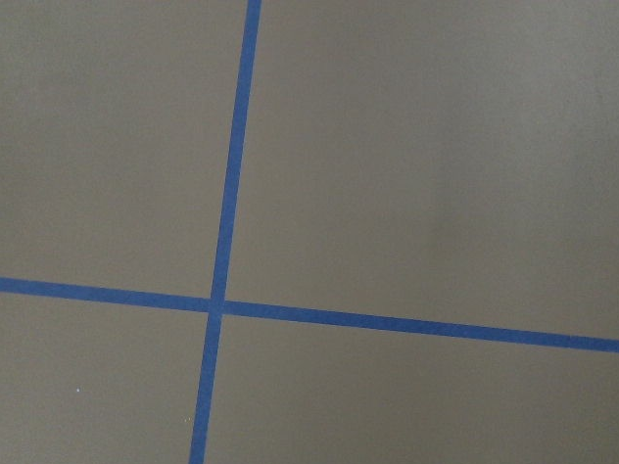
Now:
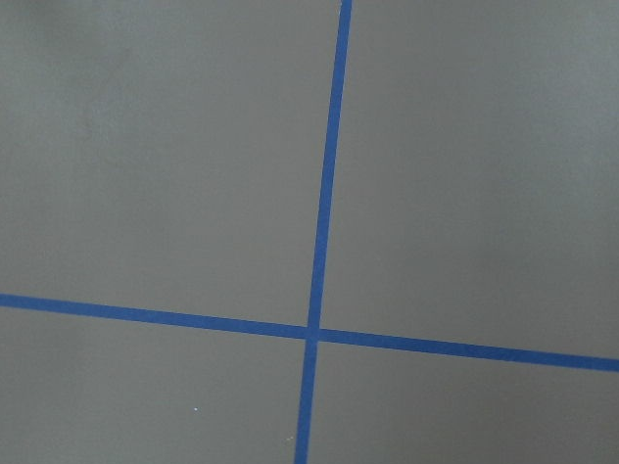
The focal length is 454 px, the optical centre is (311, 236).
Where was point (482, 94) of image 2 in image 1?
[414, 41]
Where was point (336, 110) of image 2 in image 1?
[249, 49]
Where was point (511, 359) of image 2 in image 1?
[429, 333]
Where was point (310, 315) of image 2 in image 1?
[215, 287]
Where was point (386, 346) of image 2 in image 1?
[297, 319]
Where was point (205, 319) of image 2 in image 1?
[90, 290]
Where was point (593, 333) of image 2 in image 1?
[512, 305]
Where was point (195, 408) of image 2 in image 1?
[79, 390]
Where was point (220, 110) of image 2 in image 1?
[109, 41]
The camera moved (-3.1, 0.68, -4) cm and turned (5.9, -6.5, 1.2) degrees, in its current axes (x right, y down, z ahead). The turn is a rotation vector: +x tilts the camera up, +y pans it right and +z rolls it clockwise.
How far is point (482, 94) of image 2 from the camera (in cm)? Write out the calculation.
Match in image 1: (414, 41)
Lens distortion: small
Without the rotation = (414, 41) rotated by (-5.9, 6.5, -1.2) degrees = (461, 86)
Disparity in x = 461 - 482 = -21 px
Pixels from centre = 461 - 311 = 150 px
Depth = (focal length * move right - pixels from centre * move ahead) / disparity = (454 * (-3.1) - 150 * (-4)) / (-21) = (-1407.4 - (-600)) / (-21) = -807.4 / (-21) = 38.4 cm
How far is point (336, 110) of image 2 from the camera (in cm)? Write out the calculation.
Match in image 1: (249, 49)
Lens distortion: small
Without the rotation = (249, 49) rotated by (-5.9, 6.5, -1.2) degrees = (299, 104)
Disparity in x = 299 - 336 = -37 px
Pixels from centre = 299 - 311 = -12 px
Depth = (focal length * move right - pixels from centre * move ahead) / disparity = (454 * (-3.1) - (-12) * (-4)) / (-37) = (-1407.4 - 48) / (-37) = -1455.4 / (-37) = 39.3 cm
